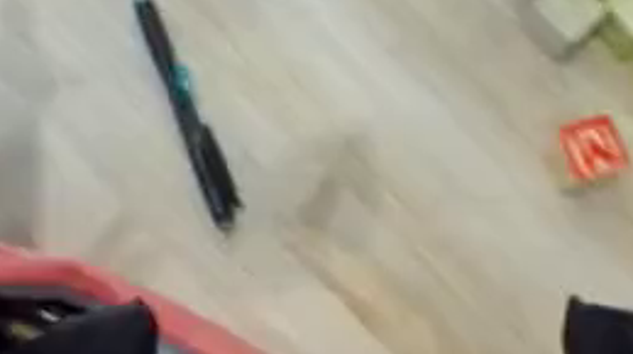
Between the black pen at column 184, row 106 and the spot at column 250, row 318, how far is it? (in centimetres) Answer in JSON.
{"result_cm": 11.7}
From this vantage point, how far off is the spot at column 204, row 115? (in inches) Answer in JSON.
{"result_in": 19.1}
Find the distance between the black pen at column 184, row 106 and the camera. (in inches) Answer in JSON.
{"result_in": 18.9}
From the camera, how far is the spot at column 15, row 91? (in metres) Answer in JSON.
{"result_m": 0.484}
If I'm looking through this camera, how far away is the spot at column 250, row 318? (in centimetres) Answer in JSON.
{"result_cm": 45.8}
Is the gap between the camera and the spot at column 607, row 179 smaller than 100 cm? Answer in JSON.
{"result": true}
